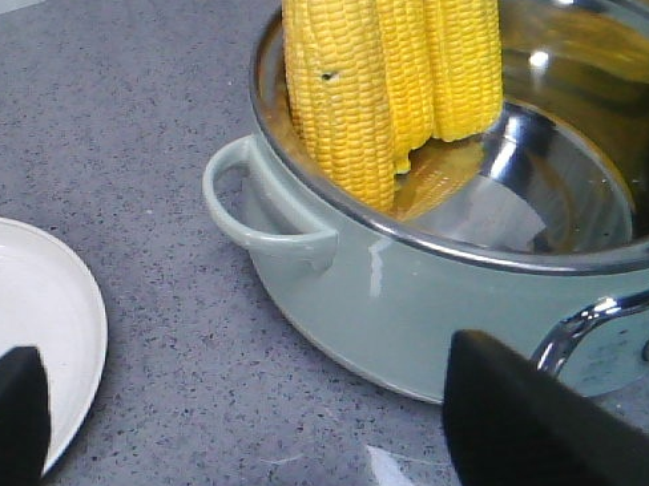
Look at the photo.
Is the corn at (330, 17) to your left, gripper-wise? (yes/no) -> no
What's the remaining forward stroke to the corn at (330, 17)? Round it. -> 0.21 metres
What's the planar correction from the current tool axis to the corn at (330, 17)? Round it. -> right 0.04 metres, up 0.05 metres
